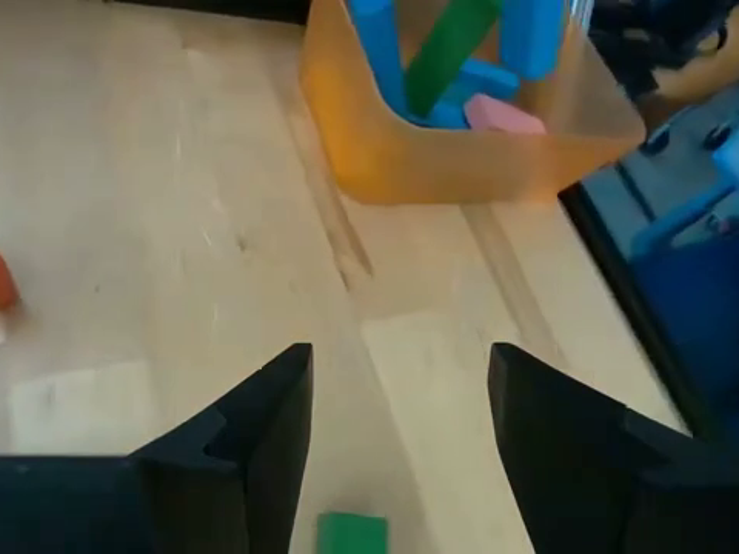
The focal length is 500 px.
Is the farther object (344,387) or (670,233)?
(670,233)

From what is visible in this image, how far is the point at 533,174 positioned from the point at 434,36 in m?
0.097

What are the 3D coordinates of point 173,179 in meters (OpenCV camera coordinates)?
(-0.092, -0.046, 0.228)

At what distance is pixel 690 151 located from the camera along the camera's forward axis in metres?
2.417

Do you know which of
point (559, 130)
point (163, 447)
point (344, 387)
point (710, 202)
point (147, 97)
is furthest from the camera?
point (710, 202)

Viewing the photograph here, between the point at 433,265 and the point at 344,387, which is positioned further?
the point at 433,265

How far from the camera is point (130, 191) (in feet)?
0.707

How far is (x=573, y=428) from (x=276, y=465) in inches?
1.69

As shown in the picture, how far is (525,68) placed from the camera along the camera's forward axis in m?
0.223

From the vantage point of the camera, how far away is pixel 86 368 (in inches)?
6.92

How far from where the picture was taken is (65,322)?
0.180 meters

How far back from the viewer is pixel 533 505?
84 millimetres

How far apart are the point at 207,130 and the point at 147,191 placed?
0.051 meters

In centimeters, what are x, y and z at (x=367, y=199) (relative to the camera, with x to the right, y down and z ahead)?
(-0.2, -4.2, 27.1)

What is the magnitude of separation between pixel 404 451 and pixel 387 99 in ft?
0.552

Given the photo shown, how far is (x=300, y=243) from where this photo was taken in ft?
0.796

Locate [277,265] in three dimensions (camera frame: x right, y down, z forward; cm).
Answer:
(-4.3, -0.5, 23.1)

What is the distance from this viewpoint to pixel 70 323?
0.591ft

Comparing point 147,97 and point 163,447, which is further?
point 147,97

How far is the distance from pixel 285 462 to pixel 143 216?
0.557 feet

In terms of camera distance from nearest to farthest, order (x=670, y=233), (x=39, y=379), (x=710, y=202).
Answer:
(x=39, y=379)
(x=710, y=202)
(x=670, y=233)

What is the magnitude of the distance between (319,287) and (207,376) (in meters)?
0.068

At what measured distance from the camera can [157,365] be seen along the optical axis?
0.614 ft
